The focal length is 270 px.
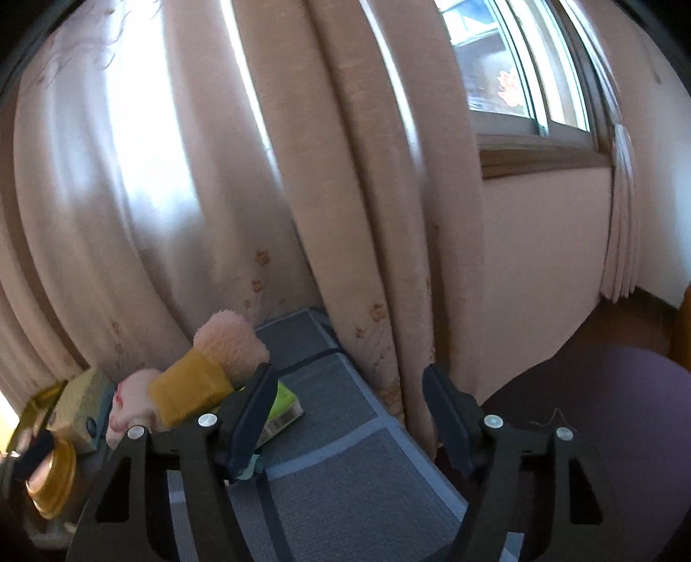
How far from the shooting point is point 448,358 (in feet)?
1.176

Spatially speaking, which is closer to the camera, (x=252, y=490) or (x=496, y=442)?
(x=496, y=442)

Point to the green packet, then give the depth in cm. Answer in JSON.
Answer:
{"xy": [285, 402], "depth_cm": 19.0}

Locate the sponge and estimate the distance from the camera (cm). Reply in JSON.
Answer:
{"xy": [190, 389], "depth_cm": 17.5}

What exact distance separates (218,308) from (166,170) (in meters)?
0.183

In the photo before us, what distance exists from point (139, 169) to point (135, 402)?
247 millimetres

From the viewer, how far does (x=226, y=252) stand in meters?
0.288

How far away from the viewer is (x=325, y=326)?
1.064 ft

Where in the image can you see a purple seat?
(605, 432)

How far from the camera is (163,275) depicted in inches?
10.52

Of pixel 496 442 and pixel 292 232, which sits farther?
pixel 292 232

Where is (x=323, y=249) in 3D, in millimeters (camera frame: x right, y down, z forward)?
(-20, -39, 226)

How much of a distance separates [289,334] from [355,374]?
0.113m

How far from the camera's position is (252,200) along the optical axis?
0.270 metres

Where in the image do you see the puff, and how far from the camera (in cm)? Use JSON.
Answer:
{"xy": [229, 342], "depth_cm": 21.9}

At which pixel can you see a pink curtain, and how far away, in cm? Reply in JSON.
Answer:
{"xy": [346, 216], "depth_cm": 19.9}

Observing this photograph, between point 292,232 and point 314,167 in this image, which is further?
point 292,232

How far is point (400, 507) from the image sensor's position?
12.0 cm

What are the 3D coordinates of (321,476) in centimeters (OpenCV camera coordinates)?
(-1.7, 12.2, 15.0)

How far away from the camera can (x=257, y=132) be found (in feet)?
0.779

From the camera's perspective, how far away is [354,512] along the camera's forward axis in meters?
0.123

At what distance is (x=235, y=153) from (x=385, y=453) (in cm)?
30.6
